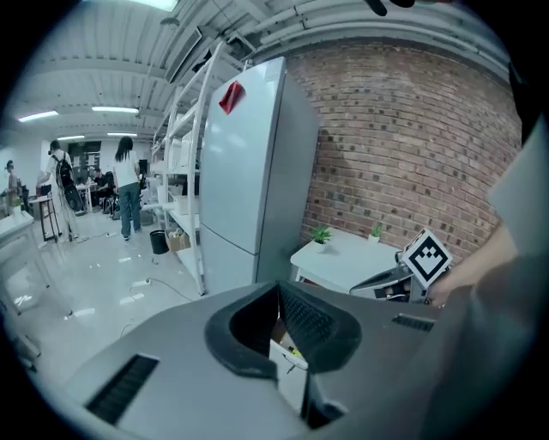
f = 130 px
1. Quick one: depth of the spot at pixel 235,193? In m, please. Just the number.
0.529
2. Depth reading at the spot at pixel 320,194? In m, please. Just the number.
0.911
3. Can you tell how far the spot at pixel 164,208 is from the camera? In m, please. Just the number.
1.100
4. Can you estimate how far the spot at pixel 164,208 is from the spot at pixel 320,194? In m, please. Just the number.
1.498
5. What is the depth value of the spot at pixel 183,247? In m, please. Just the number.
1.207
6. Camera-to-spot at pixel 166,249 range? In m, please. Just the number.
1.351
7. What's the distance from my viewpoint to the spot at pixel 264,267? In m, please. Just the number.
0.639
